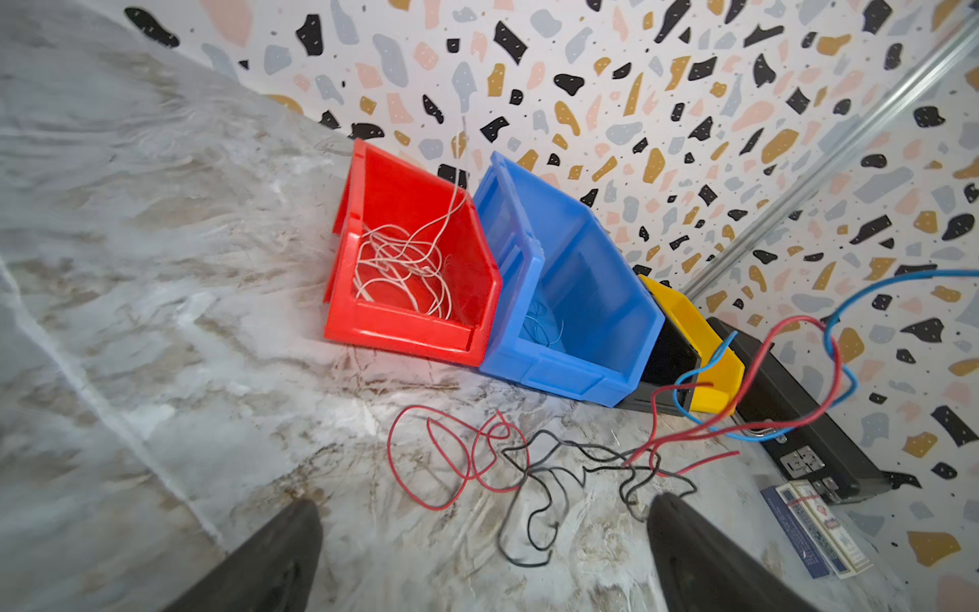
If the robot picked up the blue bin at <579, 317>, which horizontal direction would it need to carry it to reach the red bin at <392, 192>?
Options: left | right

left

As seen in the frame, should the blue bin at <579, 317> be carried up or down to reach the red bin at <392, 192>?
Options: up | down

up

